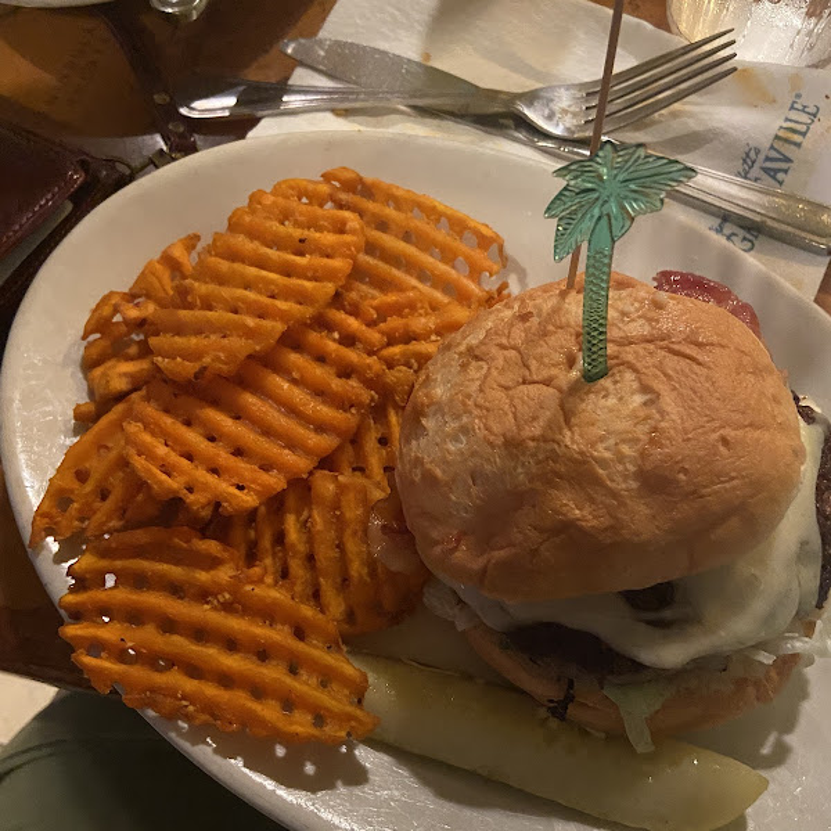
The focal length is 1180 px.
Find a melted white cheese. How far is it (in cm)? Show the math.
Pixel: (705, 594)
Opposite edges: (492, 628), (819, 553)
Span in the image = √((819 - 492)² + (628 - 553)²) = 335 px
Physical span ≈ 8.6 cm
Distance = focal length × physical span / span in the image = 1180 × 8.6 / 335 = 30.3 cm
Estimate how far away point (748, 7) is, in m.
0.481
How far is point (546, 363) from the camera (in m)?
0.290
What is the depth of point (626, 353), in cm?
28.6
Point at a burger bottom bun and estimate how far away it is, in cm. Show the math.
Pixel: (604, 712)
Opposite edges: (474, 648), (767, 701)
Span in the image = √((767 - 474)² + (701 - 648)²) = 298 px
Physical span ≈ 8.0 cm
Distance = focal length × physical span / span in the image = 1180 × 8.0 / 298 = 31.7 cm
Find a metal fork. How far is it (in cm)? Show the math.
Pixel: (477, 100)
Opposite edges: (177, 100), (730, 71)
Span in the image = √((730 - 177)² + (100 - 71)²) = 554 px
Physical span ≈ 21.0 cm
Distance = focal length × physical span / span in the image = 1180 × 21.0 / 554 = 44.7 cm
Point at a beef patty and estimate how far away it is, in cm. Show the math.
Pixel: (653, 599)
Opposite edges: (539, 665), (830, 499)
Span in the image = √((830 - 539)² + (665 - 499)²) = 335 px
Physical span ≈ 8.8 cm
Distance = focal length × physical span / span in the image = 1180 × 8.8 / 335 = 31.0 cm
